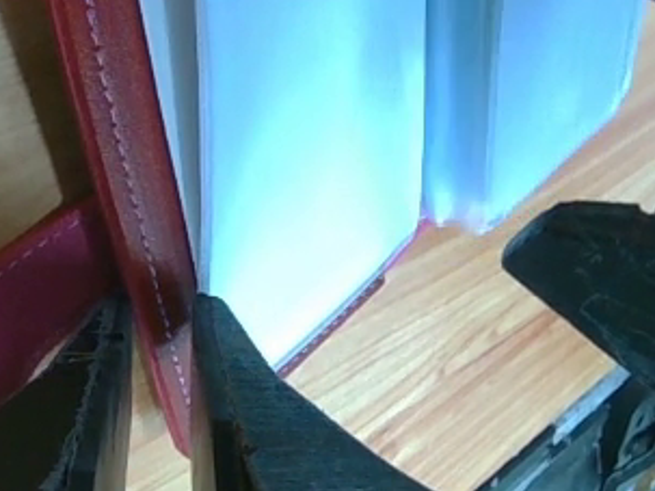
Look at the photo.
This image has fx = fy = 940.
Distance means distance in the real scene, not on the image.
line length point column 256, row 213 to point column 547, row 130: 3.2 inches
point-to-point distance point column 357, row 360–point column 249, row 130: 3.8 inches
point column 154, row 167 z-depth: 5.0 inches
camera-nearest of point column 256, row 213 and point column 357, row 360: Point column 256, row 213
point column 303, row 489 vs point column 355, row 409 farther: Point column 355, row 409
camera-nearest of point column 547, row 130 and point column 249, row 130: Point column 249, row 130
